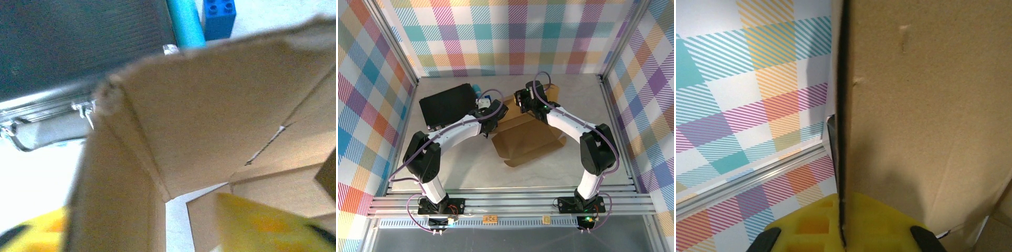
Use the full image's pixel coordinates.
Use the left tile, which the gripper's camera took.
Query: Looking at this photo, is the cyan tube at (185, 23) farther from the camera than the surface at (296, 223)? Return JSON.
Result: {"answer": true}
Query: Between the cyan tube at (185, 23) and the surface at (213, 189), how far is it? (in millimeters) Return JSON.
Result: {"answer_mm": 176}
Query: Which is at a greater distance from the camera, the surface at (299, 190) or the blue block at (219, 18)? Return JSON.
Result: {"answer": "blue block at (219, 18)"}
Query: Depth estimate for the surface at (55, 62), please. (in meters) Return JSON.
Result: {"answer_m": 0.190}
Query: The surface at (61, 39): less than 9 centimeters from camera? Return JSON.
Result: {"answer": false}
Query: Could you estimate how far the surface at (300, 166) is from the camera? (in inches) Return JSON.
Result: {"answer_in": 7.6}
